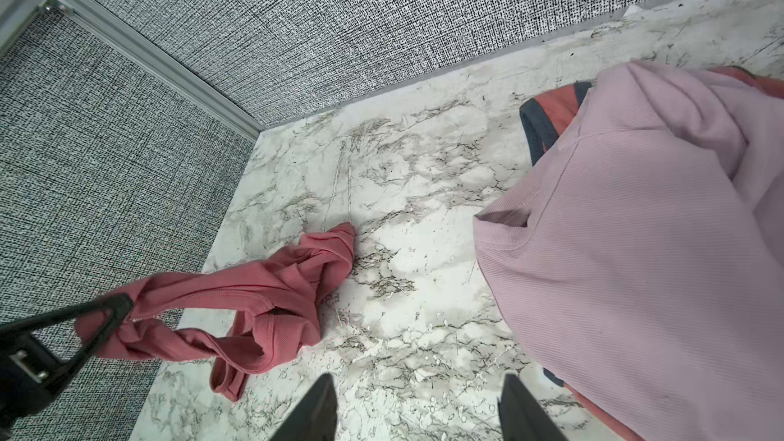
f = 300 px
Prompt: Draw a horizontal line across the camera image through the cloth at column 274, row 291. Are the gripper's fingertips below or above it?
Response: In the camera image, the gripper's fingertips are below the cloth at column 274, row 291.

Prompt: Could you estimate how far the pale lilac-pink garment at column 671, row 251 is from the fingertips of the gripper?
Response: Close to 17.5 centimetres.

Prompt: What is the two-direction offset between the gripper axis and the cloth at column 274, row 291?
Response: The gripper should go 16.8 centimetres to the left and 14.3 centimetres down.

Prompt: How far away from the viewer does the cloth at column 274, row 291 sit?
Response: It's roughly 35.6 centimetres from the lens.

